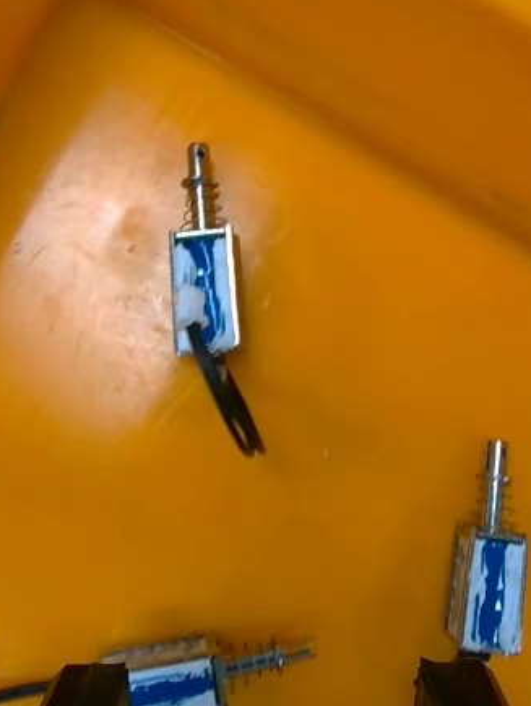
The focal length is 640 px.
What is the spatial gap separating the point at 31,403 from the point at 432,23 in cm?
12.6

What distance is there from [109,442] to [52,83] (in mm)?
95

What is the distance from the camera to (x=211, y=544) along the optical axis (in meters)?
0.165

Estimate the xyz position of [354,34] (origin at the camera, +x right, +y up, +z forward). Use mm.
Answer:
(19, 67, 136)

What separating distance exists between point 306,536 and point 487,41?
120 mm

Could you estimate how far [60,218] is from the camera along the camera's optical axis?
0.549 feet

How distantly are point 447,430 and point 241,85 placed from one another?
0.108 m

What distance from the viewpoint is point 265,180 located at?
0.171m

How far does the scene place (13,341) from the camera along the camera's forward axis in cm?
16.4

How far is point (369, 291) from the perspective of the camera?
0.172 metres

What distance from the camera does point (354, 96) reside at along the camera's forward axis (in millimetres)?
157

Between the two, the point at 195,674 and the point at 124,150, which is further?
the point at 124,150

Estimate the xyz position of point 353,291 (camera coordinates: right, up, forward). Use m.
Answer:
(0.023, 0.016, 0.171)

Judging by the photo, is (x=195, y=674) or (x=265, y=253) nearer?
(x=195, y=674)

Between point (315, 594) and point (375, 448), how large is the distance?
4.2 cm

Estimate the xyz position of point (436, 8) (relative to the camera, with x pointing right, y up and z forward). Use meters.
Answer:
(0.031, 0.063, 0.118)

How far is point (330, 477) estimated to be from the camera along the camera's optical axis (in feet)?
0.551

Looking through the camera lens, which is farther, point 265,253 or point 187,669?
point 265,253

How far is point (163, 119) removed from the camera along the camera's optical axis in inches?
6.72

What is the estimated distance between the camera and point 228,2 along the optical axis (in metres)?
0.149
